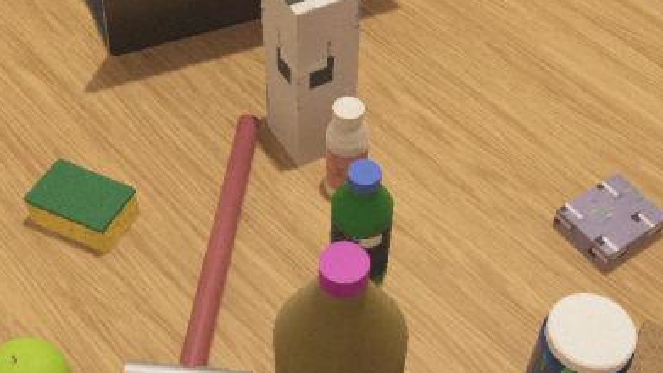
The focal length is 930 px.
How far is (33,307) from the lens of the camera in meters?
0.887

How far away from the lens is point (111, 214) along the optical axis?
91.3 centimetres

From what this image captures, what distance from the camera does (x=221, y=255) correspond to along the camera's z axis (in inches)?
35.47

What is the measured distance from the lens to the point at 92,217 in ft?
2.984

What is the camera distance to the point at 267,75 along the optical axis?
0.983 metres

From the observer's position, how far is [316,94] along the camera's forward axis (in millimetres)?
939

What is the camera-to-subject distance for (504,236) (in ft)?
3.123

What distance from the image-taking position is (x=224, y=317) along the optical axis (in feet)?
2.897
